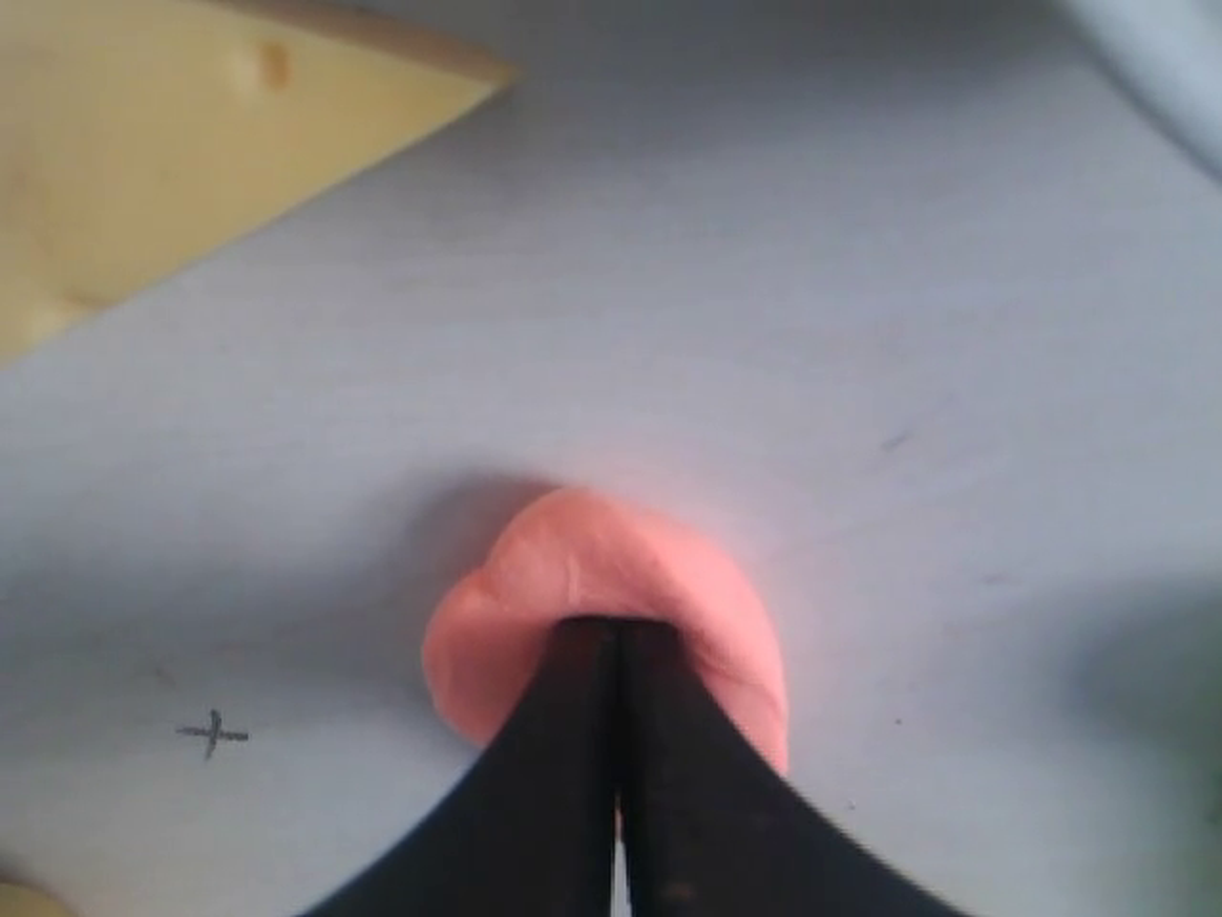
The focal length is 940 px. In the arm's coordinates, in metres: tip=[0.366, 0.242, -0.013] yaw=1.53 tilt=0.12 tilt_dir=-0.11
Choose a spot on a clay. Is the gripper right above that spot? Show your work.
Clay: at (518, 623)
Going straight down, the gripper lands at: (618, 618)
Offset right in the image: about -0.012 m
Offset up in the image: about 0.009 m
Image right, in the arm's axes = (cos(yaw), sin(yaw)) = (cos(1.53), sin(1.53)) = (0.041, 0.999)
Image up, in the arm's axes = (-sin(yaw), cos(yaw)) = (-0.999, 0.041)
Move = offset right * image right + offset up * image up = -0.012 * (0.041, 0.999) + 0.009 * (-0.999, 0.041) = (-0.009, -0.012) m
Target = tip + move = (0.366, 0.242) + (-0.009, -0.012) = (0.357, 0.230) m
Distance to move = sqrt((-0.009)^2 + (-0.012)^2) = 0.015 m
Lined up (within 0.02 m)? 0.015 < 0.02, so yes
